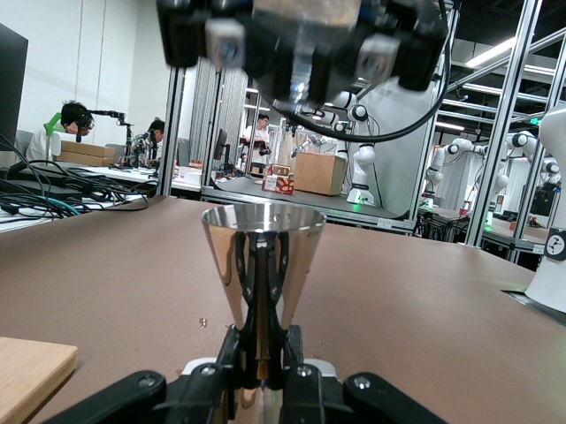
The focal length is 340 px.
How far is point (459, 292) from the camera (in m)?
0.65
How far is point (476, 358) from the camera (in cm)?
39.2
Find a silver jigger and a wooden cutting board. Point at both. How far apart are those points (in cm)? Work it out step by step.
Silver jigger: at (263, 245), depth ≈ 10.4 cm
Wooden cutting board: at (34, 367), depth ≈ 23.4 cm
Offset across the image ≈ 19.2 cm
Depth offset = 23.4 - 10.4 = 13.0 cm
Straight-line distance = sqrt(offset across the image^2 + depth offset^2) = sqrt(19.2^2 + 13.0^2) = 23.2 cm
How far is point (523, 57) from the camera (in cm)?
118.6
